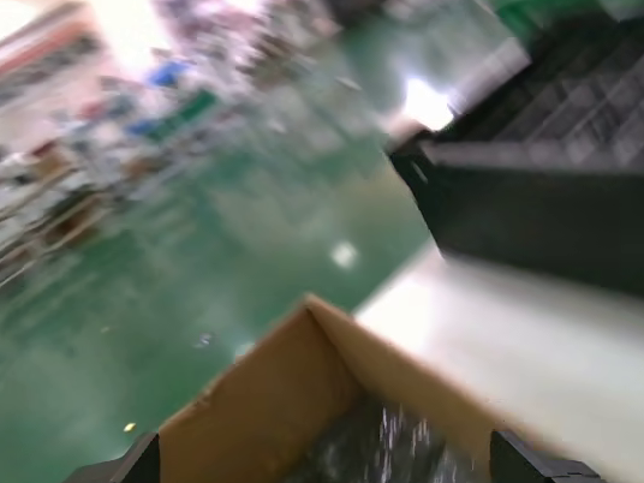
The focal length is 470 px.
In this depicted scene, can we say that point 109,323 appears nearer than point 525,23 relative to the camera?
No

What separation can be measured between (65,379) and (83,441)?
82.0cm

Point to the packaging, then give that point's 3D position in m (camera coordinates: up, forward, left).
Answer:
[409, 477], at (-0.174, 0.346, -0.064)

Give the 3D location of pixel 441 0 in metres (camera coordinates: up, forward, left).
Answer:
(2.964, 5.832, -1.469)

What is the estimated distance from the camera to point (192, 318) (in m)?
2.814

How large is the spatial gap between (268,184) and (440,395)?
387.3 centimetres

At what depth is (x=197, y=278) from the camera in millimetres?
3244

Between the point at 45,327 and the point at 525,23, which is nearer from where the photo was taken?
the point at 525,23

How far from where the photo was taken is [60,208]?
5672 mm

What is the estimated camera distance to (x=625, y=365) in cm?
37.4

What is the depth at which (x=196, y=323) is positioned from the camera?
273.5 centimetres

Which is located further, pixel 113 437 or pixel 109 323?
pixel 109 323

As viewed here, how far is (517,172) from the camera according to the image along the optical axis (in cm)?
40.5

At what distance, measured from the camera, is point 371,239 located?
2.522 metres

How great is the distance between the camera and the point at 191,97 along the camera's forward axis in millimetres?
6464

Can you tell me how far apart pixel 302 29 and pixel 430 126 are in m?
4.316

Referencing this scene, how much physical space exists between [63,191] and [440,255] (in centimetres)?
616.6

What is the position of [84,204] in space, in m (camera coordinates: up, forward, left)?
(0.458, 5.792, 2.966)

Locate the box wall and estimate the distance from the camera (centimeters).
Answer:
(276,423), 37.3 centimeters
